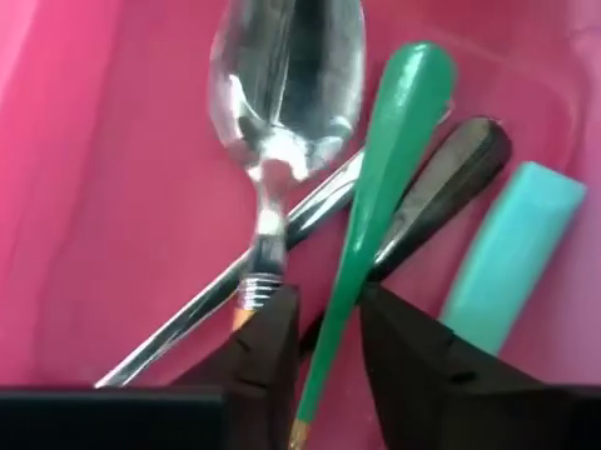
<question>Looking at this frame, should the TCP go left to align with the metal spoon at column 283, row 86? Write 1 for yes and 0 for no.</question>
<answer>1</answer>
<question>With depth held fixed, what translation aligns the gripper with the dark handle at column 453, row 163? Answer in cm. Roughly is fine. Use signs: + is right and up.</question>
<answer>+3, +3</answer>
<question>Seen from my wrist camera, is the metal spoon at column 283, row 86 above or below my line, and how far? Answer in cm. Roughly is fine. Use signs: + is up.</question>
<answer>+5</answer>
<question>Is the gripper pointing at the green utensil handle at column 371, row 199 tightly enough, meaning within 5.1 cm? Write 1 for yes and 0 for no.</question>
<answer>1</answer>
